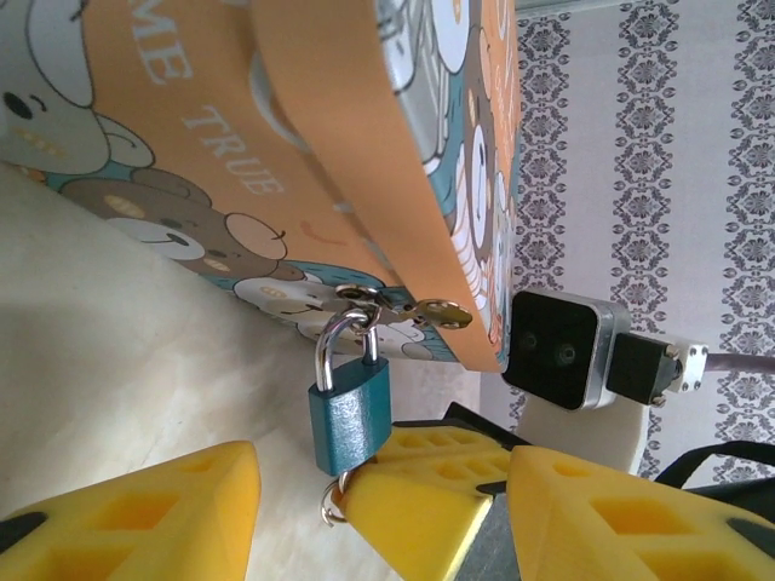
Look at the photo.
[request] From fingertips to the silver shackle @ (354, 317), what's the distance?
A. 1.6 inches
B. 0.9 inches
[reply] A
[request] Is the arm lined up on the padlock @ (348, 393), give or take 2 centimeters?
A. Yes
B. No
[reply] A
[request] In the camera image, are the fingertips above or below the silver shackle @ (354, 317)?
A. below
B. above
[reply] A
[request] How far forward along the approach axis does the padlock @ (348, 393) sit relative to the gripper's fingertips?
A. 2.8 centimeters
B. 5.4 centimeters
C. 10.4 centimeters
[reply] A
